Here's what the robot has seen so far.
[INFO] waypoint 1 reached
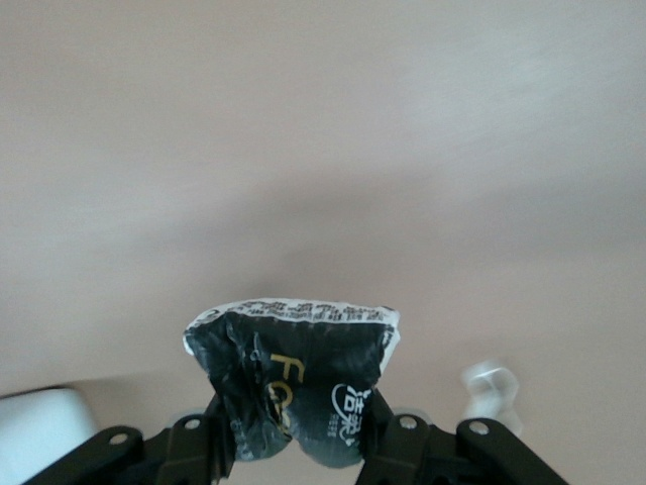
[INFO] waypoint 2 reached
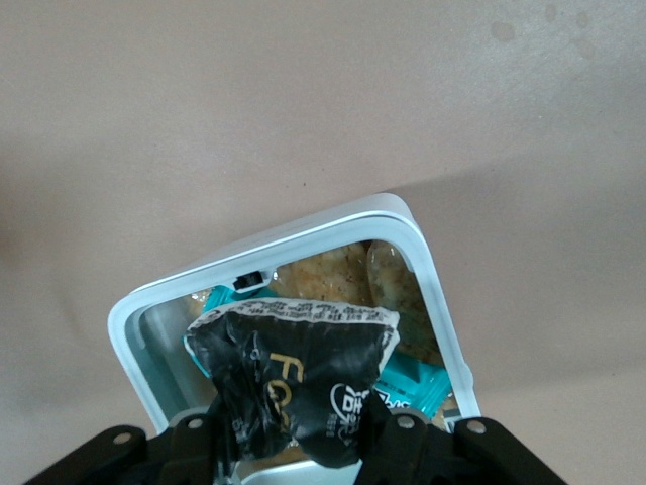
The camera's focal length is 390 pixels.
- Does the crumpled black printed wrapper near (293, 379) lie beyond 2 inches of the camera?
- yep
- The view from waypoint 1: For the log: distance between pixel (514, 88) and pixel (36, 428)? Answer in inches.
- 19.1 inches
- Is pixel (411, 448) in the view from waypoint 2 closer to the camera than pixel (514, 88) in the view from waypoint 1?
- yep
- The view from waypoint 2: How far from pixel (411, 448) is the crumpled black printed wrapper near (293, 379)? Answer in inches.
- 1.5 inches
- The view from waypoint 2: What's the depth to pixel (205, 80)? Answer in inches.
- 10.2 inches
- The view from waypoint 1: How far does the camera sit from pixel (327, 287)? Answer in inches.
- 13.3 inches
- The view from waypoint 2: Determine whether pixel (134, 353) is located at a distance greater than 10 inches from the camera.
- nope
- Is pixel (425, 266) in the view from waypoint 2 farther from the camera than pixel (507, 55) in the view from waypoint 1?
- nope
